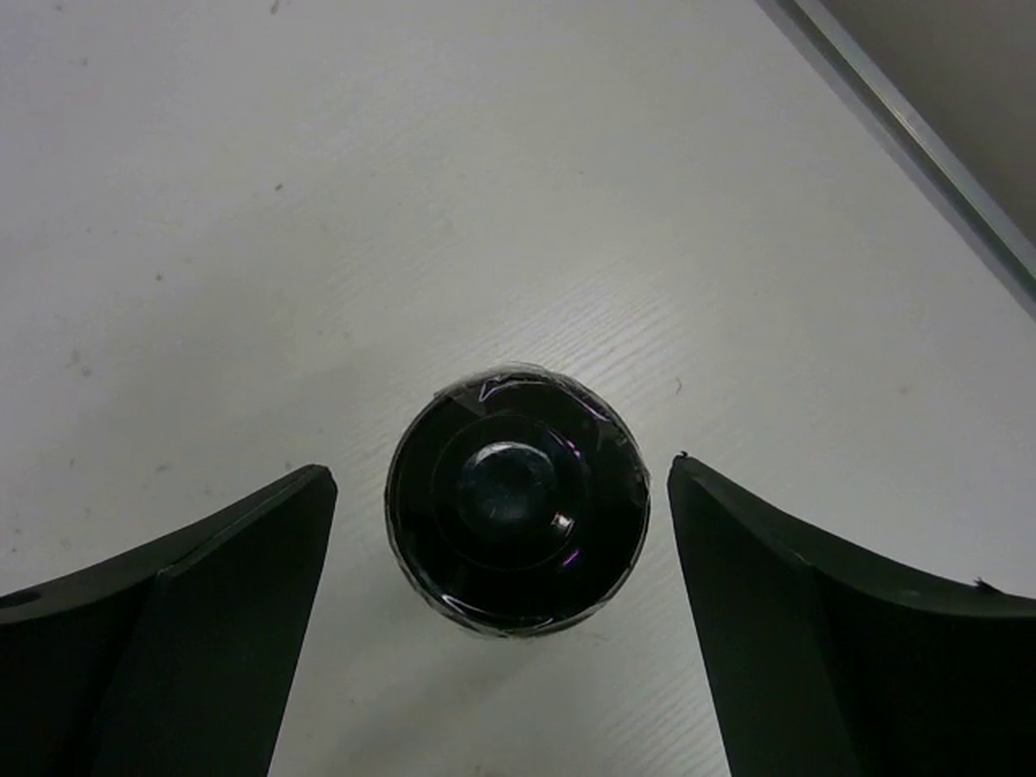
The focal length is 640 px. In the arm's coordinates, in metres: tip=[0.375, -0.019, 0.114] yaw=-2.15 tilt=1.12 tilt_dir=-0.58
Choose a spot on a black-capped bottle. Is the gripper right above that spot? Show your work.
Black-capped bottle: at (518, 510)
Spot straight below the gripper: (499, 476)
Error right in the picture ≈ 0.005 m
Error up in the picture ≈ -0.009 m
Picture right, in the arm's axes = (cos(yaw), sin(yaw)) = (cos(-2.15), sin(-2.15)) = (-0.547, -0.837)
Picture up, in the arm's axes = (-sin(yaw), cos(yaw)) = (0.837, -0.547)
Move = error right × picture right + error up × picture up = 0.005 × (-0.547, -0.837) + (-0.009) × (0.837, -0.547) = (-0.010, 0.001) m
Target = tip + move = (0.375, -0.019) + (-0.010, 0.001) = (0.365, -0.018) m
Length of the move = √((-0.010)² + 0.001²) = 0.010 m
Lined up (within 0.02 m)? 0.010 < 0.02, so yes
